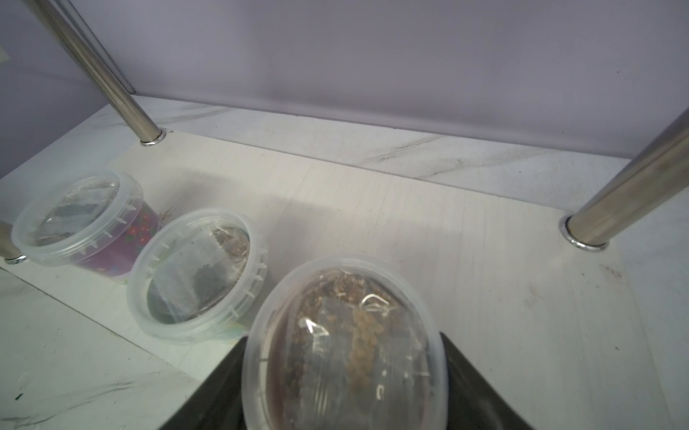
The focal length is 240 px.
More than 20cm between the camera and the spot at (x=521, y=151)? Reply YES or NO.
YES
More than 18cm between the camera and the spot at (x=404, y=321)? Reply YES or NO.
NO
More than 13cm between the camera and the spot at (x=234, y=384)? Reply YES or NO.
NO
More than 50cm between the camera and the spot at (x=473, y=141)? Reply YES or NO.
NO
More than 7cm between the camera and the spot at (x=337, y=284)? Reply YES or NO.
YES
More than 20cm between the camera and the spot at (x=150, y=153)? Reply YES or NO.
YES
